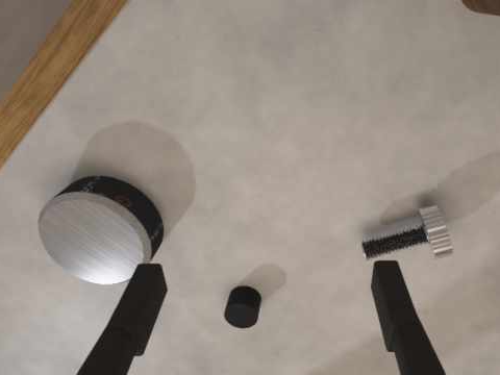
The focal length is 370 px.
Camera view: the cap left or right of the gripper?
left

Please estimate how far the bolt lies ahead of the gripper tips along its pointing axis. In m, please.
about 0.103 meters

Tell me the up/down offset of the cap relative to the end effector's line of sight in the wrist image. In m, please.
0.141 meters down

